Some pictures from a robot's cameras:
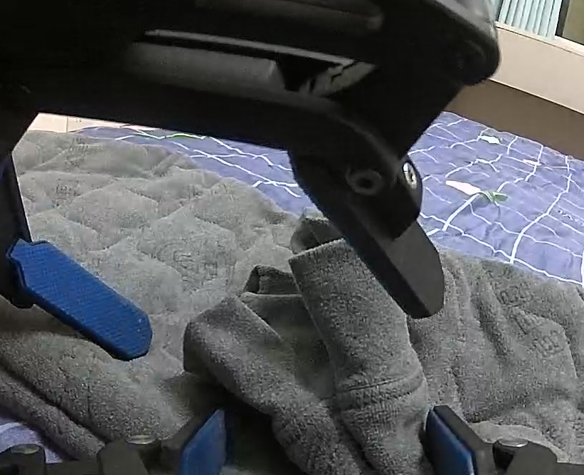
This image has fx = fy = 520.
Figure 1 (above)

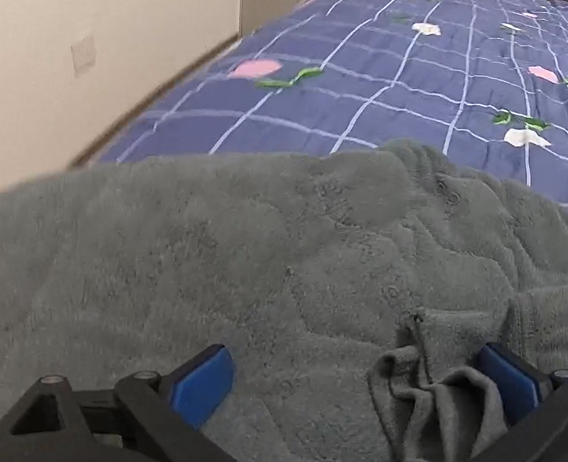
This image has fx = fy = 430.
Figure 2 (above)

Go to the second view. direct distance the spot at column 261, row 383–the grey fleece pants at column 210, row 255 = 2 inches
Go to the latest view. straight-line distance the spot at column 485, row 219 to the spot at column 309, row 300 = 4 inches
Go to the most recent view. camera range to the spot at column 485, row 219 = 7 inches
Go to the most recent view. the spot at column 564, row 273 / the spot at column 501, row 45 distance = 18 inches
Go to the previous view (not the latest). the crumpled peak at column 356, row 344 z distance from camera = 5 inches
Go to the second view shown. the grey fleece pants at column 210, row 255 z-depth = 7 inches
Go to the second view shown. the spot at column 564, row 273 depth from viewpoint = 7 inches
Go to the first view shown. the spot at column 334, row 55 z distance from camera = 3 inches
